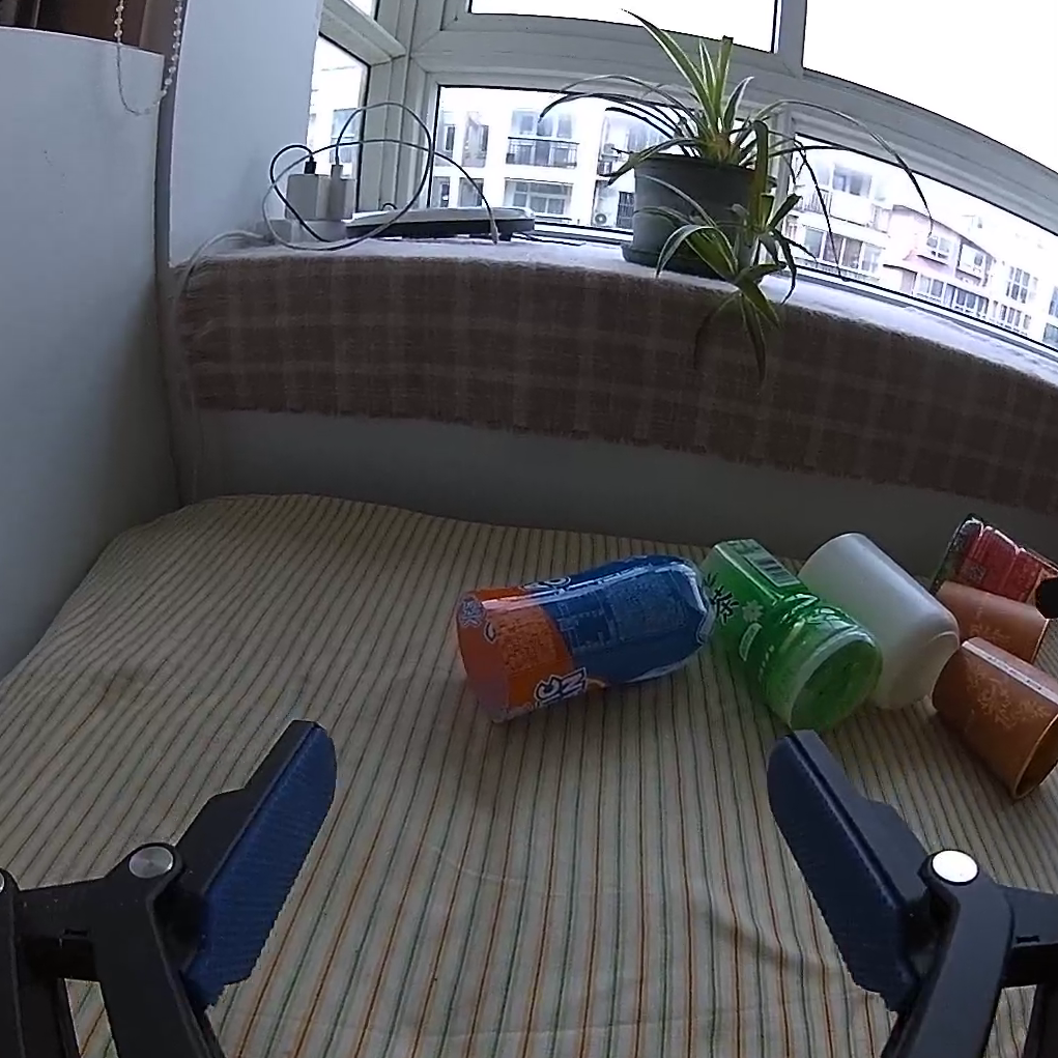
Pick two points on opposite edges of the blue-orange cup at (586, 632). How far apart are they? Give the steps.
True span ≈ 5.8 cm
Endpoints: (571, 574), (601, 688)
Span in pixels = √((601 - 571)² + (688 - 574)²) = 118 px
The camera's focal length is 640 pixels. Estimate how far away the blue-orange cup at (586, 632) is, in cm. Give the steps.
Depth = focal length × true span / span in pixels = 640 × 5.8 / 118 = 31.5 cm
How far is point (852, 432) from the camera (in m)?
0.483
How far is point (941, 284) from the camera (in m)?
1.106
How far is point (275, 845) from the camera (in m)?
0.082
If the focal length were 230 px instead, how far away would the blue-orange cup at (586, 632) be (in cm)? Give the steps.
Depth = focal length × true span / span in pixels = 230 × 5.8 / 118 = 11.3 cm
